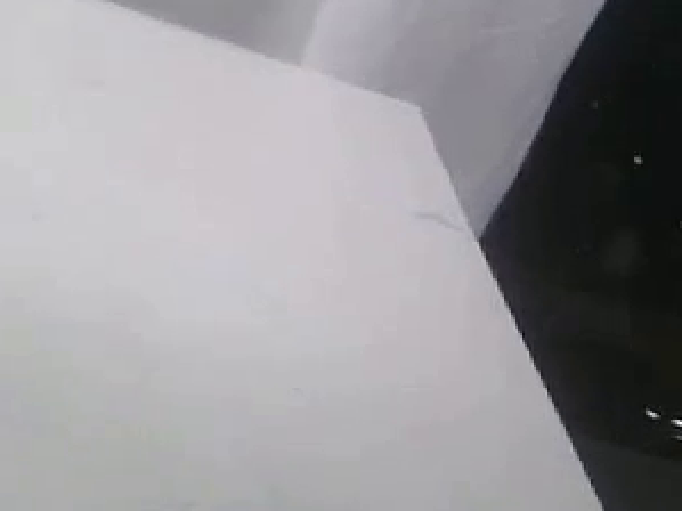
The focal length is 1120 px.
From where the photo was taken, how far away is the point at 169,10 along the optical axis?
0.827 metres

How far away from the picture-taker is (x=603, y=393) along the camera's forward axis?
221.2cm

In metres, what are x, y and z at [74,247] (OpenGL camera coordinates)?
(-0.117, 0.004, -0.485)

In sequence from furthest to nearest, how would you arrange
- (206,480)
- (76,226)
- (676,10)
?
(676,10) > (76,226) > (206,480)

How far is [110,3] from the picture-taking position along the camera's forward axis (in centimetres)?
74.3

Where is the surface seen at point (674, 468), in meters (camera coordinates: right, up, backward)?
(0.586, -0.381, -2.074)

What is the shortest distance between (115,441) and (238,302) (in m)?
0.123

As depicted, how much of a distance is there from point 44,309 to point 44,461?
0.284 feet

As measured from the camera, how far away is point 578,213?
2.240 metres

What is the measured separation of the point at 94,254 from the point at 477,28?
0.471 m

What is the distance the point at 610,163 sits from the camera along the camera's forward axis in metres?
2.176

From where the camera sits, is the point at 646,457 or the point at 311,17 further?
the point at 646,457

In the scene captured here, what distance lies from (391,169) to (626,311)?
171.3 cm

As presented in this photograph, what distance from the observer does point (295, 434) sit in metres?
0.438

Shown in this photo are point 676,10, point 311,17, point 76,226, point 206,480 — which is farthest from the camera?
point 676,10

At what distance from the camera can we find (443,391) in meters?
0.508

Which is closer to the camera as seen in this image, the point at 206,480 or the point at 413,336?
the point at 206,480

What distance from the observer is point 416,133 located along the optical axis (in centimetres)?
76.9

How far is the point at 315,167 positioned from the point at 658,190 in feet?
5.478

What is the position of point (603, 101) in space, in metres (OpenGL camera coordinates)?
(0.460, 0.272, -2.089)

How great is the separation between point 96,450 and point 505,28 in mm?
584

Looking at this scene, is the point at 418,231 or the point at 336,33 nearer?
the point at 418,231

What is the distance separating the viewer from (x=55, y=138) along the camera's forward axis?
561 mm
